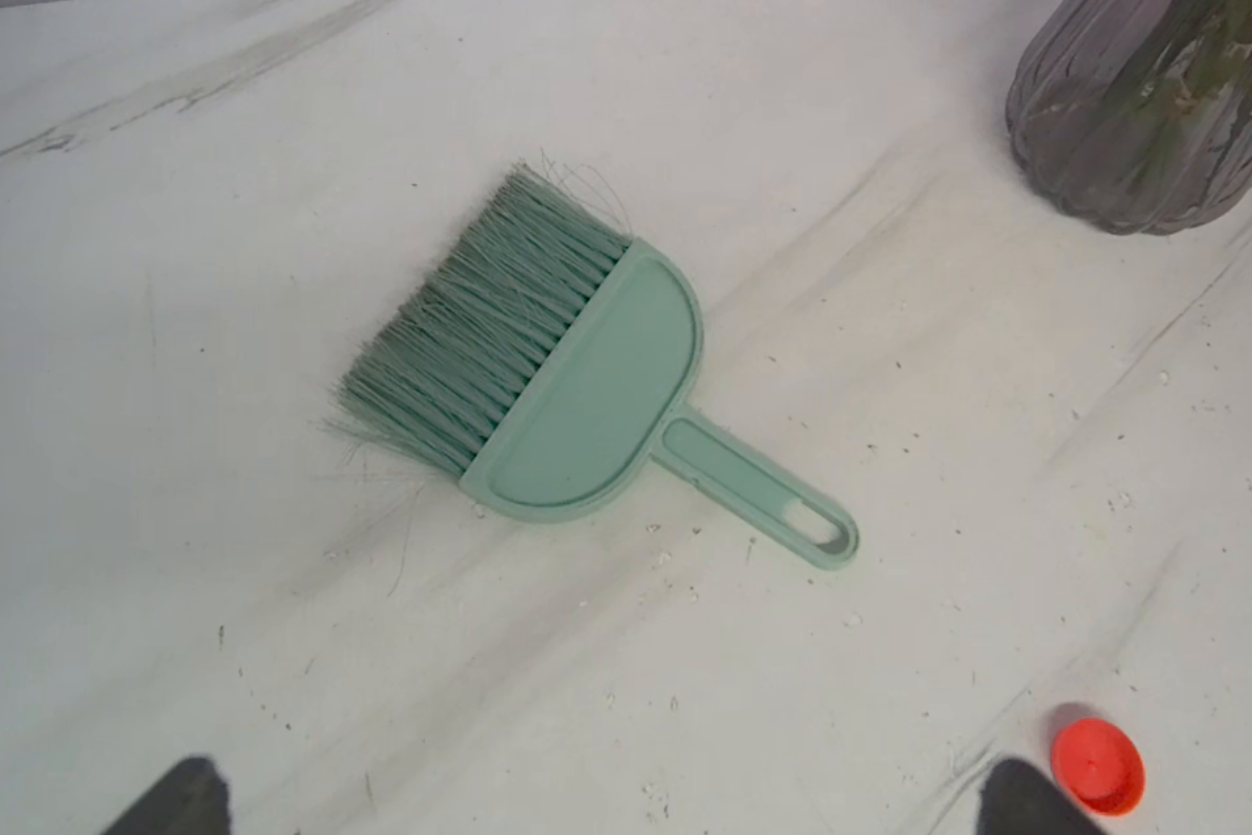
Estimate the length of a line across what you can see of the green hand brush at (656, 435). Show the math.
Actual size ≈ 19.2 cm
Endpoints: (421, 288), (851, 557)
Apparent size = √((851 − 421)² + (557 − 288)²) = 507 px
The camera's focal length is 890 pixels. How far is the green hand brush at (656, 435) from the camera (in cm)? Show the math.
Depth = focal length × actual size / apparent size = 890 × 19.2 / 507 = 33.7 cm
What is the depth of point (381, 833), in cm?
28.1
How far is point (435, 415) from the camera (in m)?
0.336
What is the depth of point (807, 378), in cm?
35.1
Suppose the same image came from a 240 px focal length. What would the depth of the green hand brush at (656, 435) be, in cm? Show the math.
Depth = focal length × actual size / apparent size = 240 × 19.2 / 507 = 9.1 cm
